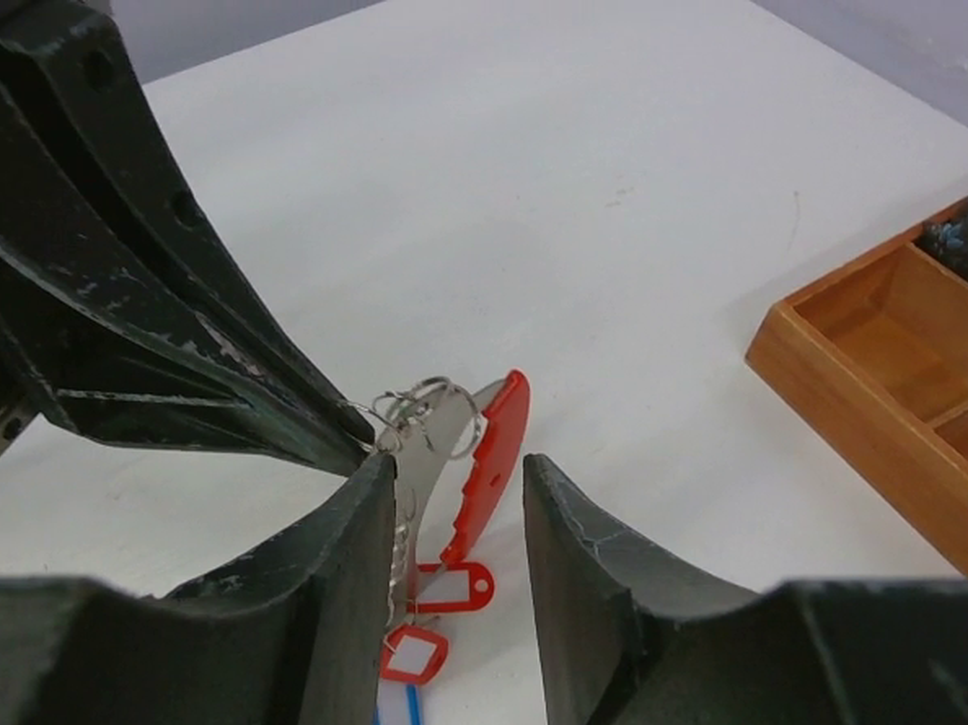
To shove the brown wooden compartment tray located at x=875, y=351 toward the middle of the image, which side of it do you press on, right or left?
Right

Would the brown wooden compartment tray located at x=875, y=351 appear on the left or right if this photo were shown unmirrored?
Right

